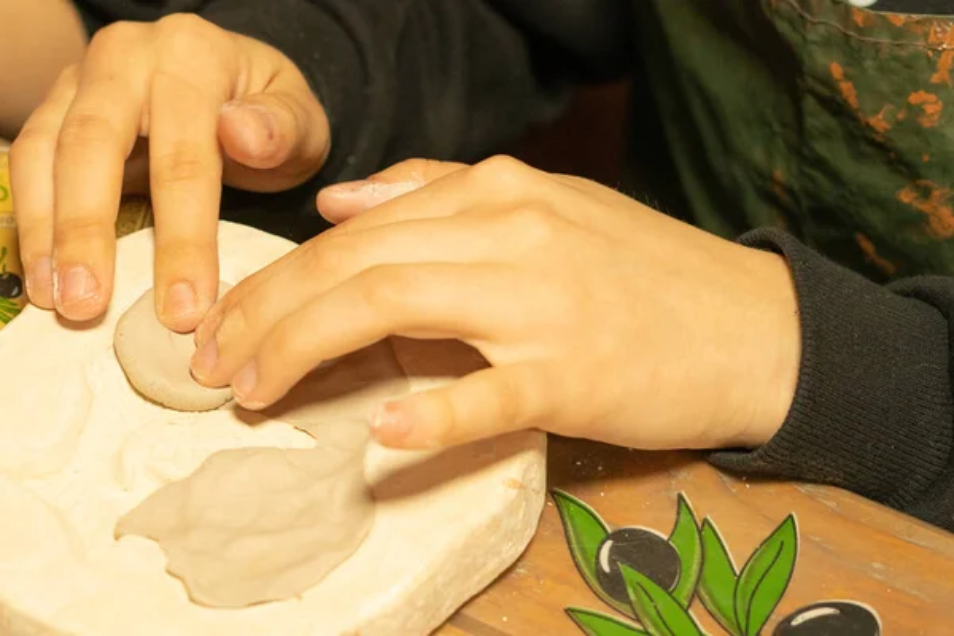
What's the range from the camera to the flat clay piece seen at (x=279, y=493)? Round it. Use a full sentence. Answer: Looking through the camera, the flat clay piece seen at (x=279, y=493) is about 36 cm away.
